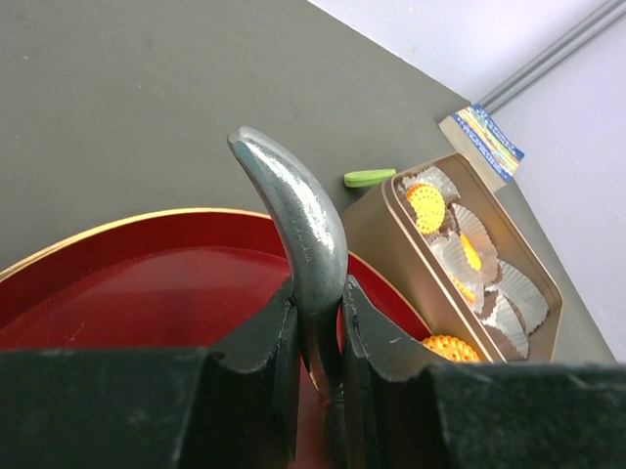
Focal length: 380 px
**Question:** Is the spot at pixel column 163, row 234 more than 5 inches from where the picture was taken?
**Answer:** Yep

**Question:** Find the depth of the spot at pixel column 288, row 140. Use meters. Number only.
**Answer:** 0.314

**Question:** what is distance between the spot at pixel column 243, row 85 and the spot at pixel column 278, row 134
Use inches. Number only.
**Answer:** 2.0

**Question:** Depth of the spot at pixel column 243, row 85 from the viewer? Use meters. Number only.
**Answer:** 0.313

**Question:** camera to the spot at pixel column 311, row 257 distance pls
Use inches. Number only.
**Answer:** 4.1

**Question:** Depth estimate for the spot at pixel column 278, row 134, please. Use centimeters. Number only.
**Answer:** 31.0

